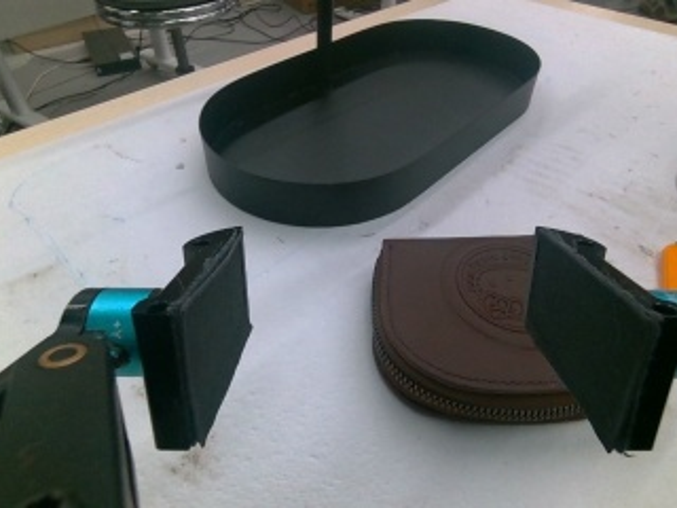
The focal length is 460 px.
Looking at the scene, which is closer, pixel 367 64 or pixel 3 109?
pixel 367 64

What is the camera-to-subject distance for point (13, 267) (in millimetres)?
238

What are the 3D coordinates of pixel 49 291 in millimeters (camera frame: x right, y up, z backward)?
(-142, -18, -226)

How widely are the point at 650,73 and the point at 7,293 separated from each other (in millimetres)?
525

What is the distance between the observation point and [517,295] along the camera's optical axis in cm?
19.0

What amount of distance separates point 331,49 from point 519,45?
162 mm

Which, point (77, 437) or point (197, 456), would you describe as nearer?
point (77, 437)

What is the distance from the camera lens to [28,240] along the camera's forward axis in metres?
0.253

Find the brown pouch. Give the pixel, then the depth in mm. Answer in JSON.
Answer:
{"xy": [474, 318], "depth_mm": 180}

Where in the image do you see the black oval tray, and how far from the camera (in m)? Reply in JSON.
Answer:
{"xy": [364, 128], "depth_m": 0.338}

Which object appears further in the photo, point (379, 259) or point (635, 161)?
point (635, 161)

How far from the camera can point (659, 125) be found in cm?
34.6

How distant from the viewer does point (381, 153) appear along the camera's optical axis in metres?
0.313

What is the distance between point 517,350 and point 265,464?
0.334ft

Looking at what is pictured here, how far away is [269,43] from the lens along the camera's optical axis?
2.102m

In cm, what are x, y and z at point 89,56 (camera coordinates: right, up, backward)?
(-109.1, 87.0, -201.1)

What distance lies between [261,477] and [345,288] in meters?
0.095

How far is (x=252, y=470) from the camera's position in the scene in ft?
0.541

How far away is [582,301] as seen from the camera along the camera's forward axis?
0.088 metres
